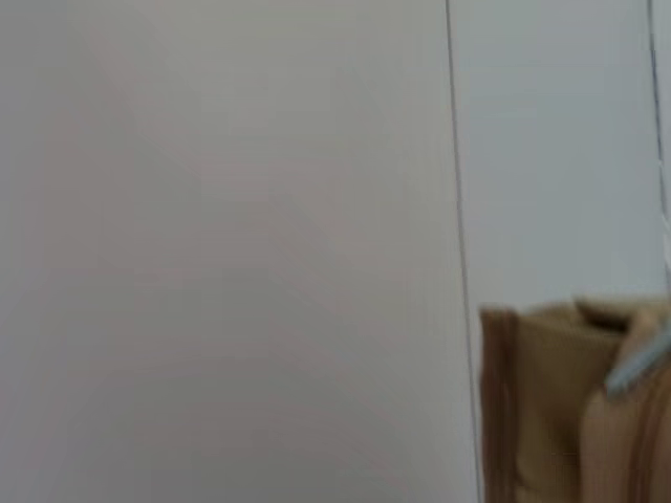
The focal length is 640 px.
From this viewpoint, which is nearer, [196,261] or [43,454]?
[43,454]

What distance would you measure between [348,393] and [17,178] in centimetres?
25.8

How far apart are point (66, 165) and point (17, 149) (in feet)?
0.08

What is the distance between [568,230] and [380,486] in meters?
0.35

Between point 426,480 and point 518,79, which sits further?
point 518,79

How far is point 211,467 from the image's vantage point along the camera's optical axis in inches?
15.10

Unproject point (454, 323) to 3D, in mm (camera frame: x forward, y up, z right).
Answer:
(541, -59, 107)

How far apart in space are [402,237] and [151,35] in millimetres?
236

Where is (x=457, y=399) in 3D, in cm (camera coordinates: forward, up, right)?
(54.1, -12.3, 10.9)

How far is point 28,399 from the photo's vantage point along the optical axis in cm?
31.8

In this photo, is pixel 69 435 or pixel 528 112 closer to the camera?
pixel 69 435

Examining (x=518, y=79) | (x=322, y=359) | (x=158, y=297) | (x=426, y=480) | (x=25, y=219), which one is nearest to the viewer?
(x=25, y=219)

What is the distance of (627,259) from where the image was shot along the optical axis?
77.7cm

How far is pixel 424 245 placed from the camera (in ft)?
1.69

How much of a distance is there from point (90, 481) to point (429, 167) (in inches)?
13.19

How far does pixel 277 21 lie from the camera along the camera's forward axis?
0.41 meters

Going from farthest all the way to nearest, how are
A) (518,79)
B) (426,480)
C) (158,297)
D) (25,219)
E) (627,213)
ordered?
(627,213) > (518,79) > (426,480) > (158,297) > (25,219)

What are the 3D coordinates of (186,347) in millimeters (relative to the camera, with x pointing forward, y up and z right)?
(373, -54, -83)

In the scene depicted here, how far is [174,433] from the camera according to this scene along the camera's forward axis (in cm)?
36.9

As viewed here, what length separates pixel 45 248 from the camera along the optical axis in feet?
1.06

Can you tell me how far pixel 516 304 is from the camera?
604 mm

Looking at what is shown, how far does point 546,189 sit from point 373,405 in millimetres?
311

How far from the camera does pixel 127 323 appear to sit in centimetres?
35.1
